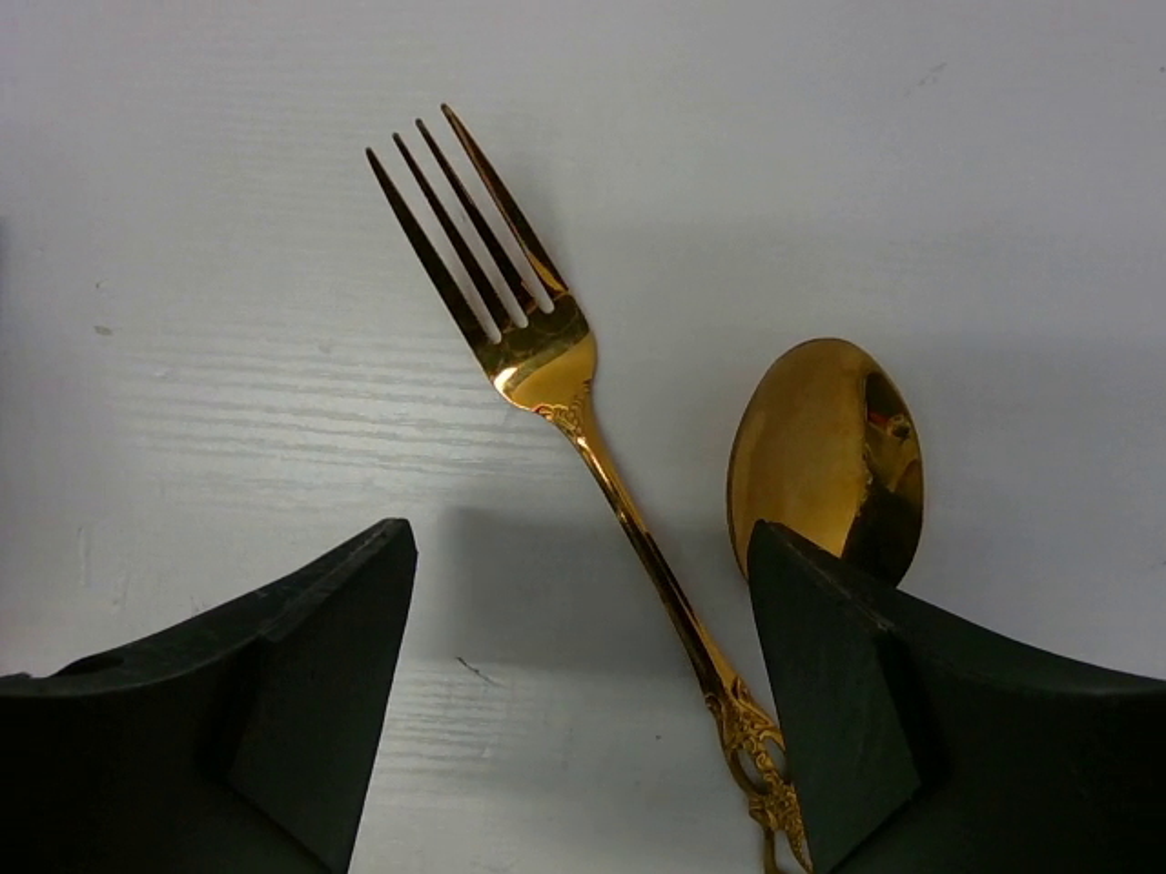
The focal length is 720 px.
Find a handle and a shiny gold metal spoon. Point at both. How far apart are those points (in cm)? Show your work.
Handle: at (751, 736), depth ≈ 16.3 cm
Shiny gold metal spoon: at (828, 463), depth ≈ 14.8 cm
Gap in the image plane ≈ 6.4 cm
Depth gap = 16.3 − 14.8 = 1.5 cm
Straight-line distance = √(gap in the image plane² + depth gap²) = √(6.4² + 1.5²) = 6.6 cm
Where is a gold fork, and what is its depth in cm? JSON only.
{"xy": [540, 365], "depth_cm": 16.4}
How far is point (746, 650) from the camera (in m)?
0.17
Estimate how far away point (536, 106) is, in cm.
16.8
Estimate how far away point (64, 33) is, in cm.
17.3
